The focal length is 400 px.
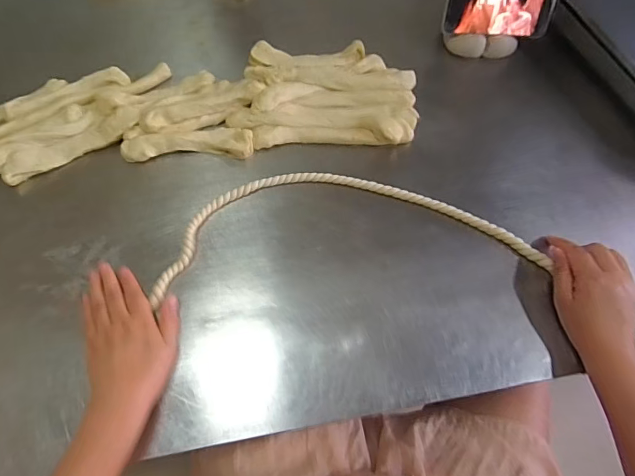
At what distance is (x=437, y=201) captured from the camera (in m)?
0.518

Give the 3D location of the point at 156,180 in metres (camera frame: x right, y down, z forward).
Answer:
(-0.213, -0.076, 0.513)

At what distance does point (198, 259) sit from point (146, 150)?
172mm

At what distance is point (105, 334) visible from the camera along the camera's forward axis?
15.42 inches

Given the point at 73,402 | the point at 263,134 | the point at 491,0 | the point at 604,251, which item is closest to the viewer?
the point at 73,402

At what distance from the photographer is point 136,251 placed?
0.468 meters

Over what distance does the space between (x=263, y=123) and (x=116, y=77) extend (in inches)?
9.22

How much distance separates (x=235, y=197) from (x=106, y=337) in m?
0.218

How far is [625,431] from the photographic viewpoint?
1.382ft

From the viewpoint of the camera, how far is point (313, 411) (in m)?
0.420

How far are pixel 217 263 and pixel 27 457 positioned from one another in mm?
270

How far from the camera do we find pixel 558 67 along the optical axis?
0.681 m

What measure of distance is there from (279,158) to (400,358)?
0.290 m

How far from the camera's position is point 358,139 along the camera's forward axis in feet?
1.813

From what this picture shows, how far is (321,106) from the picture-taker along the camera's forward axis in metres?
0.569

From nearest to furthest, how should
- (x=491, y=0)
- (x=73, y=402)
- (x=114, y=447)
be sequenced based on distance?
(x=114, y=447)
(x=73, y=402)
(x=491, y=0)

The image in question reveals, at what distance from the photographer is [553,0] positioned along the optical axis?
637 millimetres

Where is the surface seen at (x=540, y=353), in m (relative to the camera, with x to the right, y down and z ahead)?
(0.240, 0.126, 0.466)

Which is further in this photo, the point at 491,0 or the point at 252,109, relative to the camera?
the point at 491,0

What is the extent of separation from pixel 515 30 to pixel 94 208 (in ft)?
2.213

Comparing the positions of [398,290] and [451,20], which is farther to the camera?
[451,20]

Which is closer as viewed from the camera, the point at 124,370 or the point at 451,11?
the point at 124,370

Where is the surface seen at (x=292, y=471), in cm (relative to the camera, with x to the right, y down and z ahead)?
(-3.3, 28.9, 49.7)
